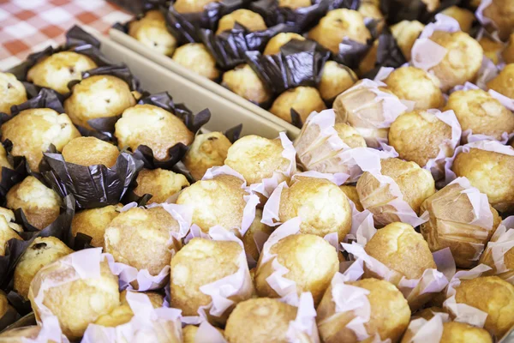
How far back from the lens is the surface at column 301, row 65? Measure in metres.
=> 0.775 m
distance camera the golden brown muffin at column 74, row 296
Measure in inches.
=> 20.9 in
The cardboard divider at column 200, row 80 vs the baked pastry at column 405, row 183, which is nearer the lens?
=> The baked pastry
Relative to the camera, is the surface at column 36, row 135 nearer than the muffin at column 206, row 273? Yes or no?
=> No
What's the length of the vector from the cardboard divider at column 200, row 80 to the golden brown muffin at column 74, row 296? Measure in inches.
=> 13.1 in
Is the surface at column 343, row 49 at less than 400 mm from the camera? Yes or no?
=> No
